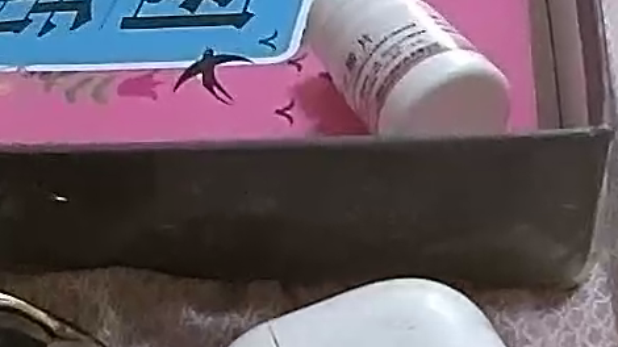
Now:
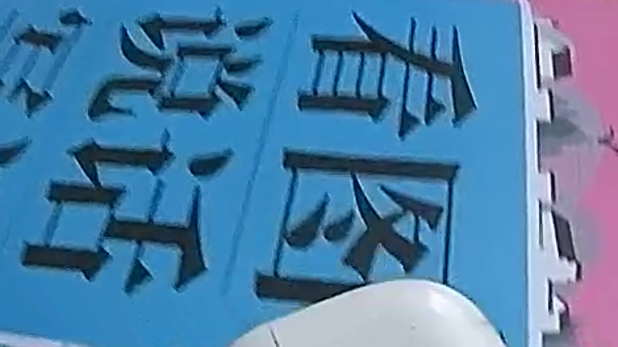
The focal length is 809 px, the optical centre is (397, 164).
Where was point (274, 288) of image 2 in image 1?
[132, 23]
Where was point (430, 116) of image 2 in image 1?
out of view
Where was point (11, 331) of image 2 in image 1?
out of view
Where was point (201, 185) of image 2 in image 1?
out of view
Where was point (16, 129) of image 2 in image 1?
out of view
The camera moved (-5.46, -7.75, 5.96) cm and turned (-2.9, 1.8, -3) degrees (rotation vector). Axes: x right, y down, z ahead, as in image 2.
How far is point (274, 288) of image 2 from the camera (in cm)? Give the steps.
Same point in image 1: (132, 23)
Lens distortion: too large to triangulate
Depth ≈ 15.0 cm
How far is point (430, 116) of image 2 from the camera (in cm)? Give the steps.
Same point in image 1: out of view, so can't triangulate
Depth ≈ 18.0 cm
